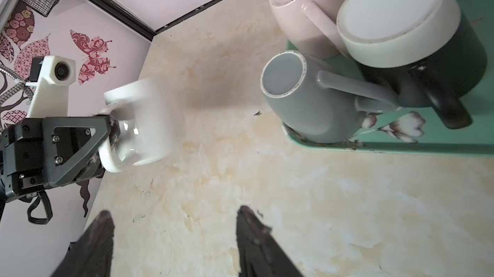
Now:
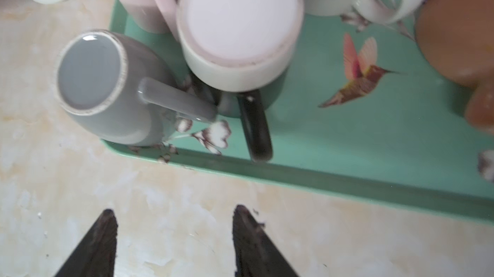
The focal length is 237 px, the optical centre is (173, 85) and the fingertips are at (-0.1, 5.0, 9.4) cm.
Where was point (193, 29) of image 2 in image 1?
[350, 29]
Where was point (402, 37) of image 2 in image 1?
out of view
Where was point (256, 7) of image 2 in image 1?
[401, 0]
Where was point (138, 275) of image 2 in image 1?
[344, 255]
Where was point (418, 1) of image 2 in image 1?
out of view
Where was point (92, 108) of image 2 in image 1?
[286, 92]
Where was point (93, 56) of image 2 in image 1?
[283, 65]
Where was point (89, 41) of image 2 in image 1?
[280, 57]
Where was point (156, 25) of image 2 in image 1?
[325, 50]
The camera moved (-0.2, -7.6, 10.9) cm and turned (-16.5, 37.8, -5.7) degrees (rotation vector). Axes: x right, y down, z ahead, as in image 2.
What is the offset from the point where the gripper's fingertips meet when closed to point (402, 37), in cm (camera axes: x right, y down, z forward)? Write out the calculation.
Match in image 1: out of view, so can't triangulate
Estimated depth ~ 19.9 cm
Right of the camera ~ 19.4 cm
Down from the camera ~ -3.8 cm
From the fingertips = (right, down, depth) - fingertips = (19.4, -3.8, 19.9) - (-0.1, 5.0, 9.4) = (19.5, -8.8, 10.5) cm
Between the fingers? no
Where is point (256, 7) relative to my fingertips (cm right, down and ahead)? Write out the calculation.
Match in image 1: (401, 0)
Lens distortion: small, but non-square pixels can throw off triangulation
Estimated depth ~ 12.7 cm
Right of the camera ~ 4.5 cm
Down from the camera ~ -4.0 cm
From the fingertips = (right, down, depth) - fingertips = (4.5, -4.0, 12.7) - (-0.1, 5.0, 9.4) = (4.6, -9.0, 3.3) cm
Between the fingers? no
